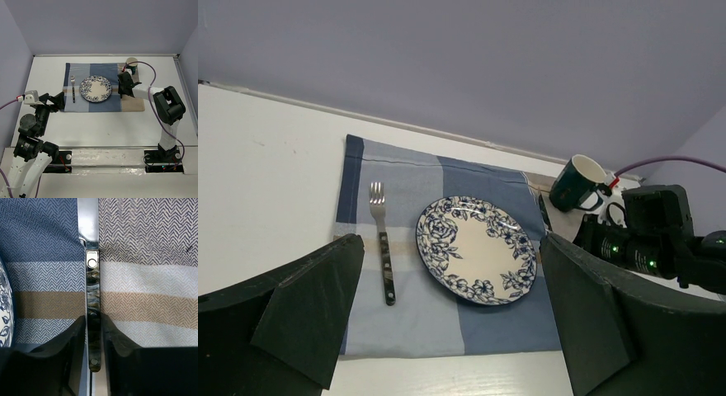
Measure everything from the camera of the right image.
### Forward distance along the gripper's axis, fingertips to the fork at 384,248?
0.168 m

### Sideways move to line up with the fork at 384,248, please.
Left: 0.113 m

